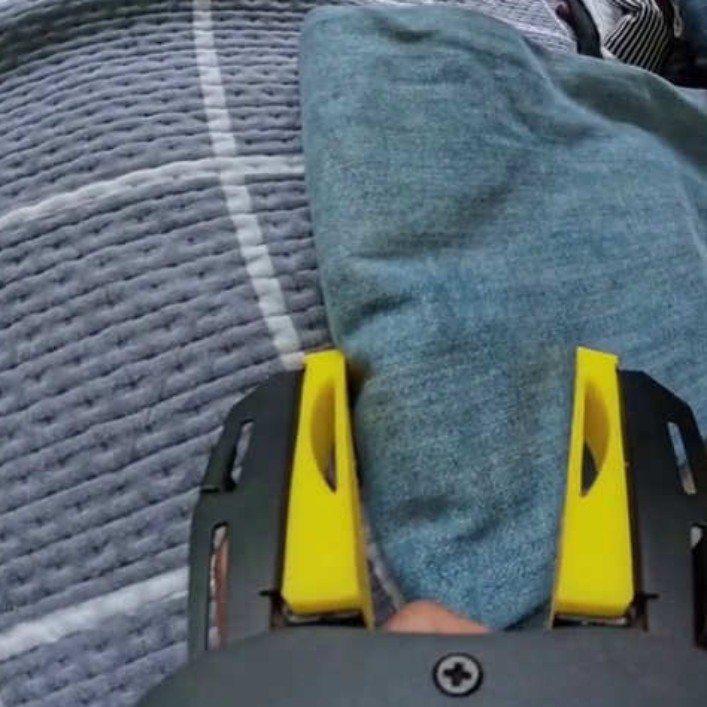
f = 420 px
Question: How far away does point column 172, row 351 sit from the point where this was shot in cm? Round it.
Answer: In camera coordinates, point column 172, row 351 has a depth of 15 centimeters.

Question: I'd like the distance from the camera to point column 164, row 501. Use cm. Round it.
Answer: The distance from the camera to point column 164, row 501 comes out to 14 centimeters.

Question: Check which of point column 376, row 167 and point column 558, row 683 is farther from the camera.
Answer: As for point column 376, row 167 and point column 558, row 683, the farther away is point column 376, row 167.

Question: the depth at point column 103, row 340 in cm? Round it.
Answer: Relative to the camera, point column 103, row 340 sits at a depth of 14 centimeters.

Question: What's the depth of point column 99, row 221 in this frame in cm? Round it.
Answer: From the lens, point column 99, row 221 is about 15 centimeters away.

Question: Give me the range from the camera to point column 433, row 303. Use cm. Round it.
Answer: The camera sees point column 433, row 303 at a depth of 14 centimeters.

